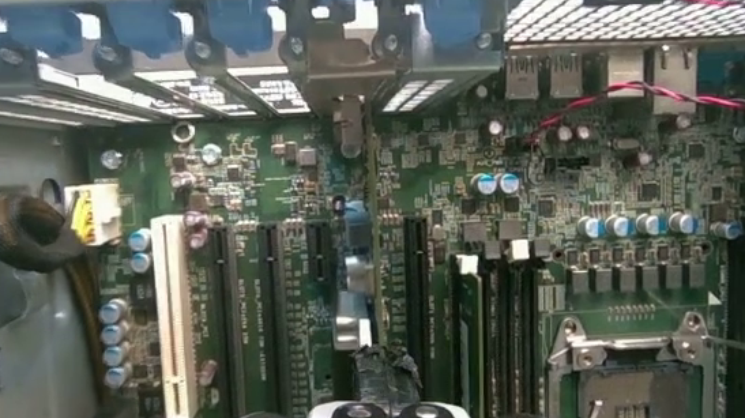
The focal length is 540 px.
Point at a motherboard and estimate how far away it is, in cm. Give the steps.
Pixel: (535, 258)
Opposite edges: (119, 241), (726, 269)
Apparent size = √((726 − 119)² + (269 − 241)²) = 608 px
True size ≈ 26.5 cm
Depth = focal length × true size ÷ apparent size = 540 × 26.5 ÷ 608 = 23.5 cm
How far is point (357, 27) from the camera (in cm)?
11.6
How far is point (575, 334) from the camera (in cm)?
23.5
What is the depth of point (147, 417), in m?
0.23
